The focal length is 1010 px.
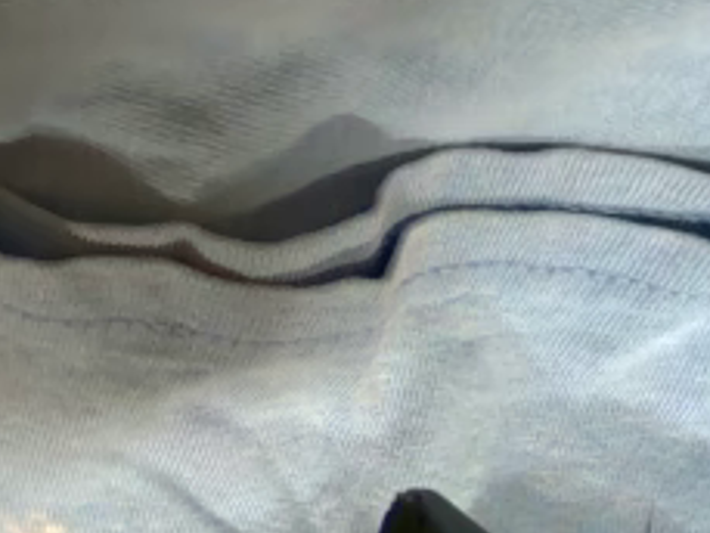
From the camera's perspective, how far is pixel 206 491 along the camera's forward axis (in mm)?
150

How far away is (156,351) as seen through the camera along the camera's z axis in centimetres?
13.3

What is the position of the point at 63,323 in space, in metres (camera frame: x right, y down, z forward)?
(-0.038, 0.008, 0.128)

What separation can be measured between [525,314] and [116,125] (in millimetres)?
60

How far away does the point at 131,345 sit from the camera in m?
0.13

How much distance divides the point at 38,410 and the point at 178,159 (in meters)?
0.04

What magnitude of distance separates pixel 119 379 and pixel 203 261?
21 mm

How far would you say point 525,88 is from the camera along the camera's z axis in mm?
120

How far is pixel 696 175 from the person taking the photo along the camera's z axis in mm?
136

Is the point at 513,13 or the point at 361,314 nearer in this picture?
the point at 513,13

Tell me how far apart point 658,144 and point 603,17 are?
0.91 inches

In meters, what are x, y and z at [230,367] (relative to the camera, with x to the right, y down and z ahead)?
(-0.017, 0.013, 0.136)

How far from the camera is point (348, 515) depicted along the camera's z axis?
6.30 inches

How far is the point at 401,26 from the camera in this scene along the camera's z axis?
0.362 feet

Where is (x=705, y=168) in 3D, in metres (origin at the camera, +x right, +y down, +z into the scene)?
(0.043, -0.013, 0.137)

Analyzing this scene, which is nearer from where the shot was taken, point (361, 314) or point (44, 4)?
point (44, 4)

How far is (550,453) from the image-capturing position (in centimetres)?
16.2

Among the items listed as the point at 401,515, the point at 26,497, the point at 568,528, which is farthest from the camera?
the point at 568,528

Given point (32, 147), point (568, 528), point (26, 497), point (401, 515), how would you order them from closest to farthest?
point (401, 515) < point (32, 147) < point (26, 497) < point (568, 528)

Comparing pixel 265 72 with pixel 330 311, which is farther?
pixel 330 311

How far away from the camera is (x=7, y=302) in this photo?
125 millimetres

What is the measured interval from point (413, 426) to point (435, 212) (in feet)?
0.12

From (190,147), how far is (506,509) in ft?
0.27
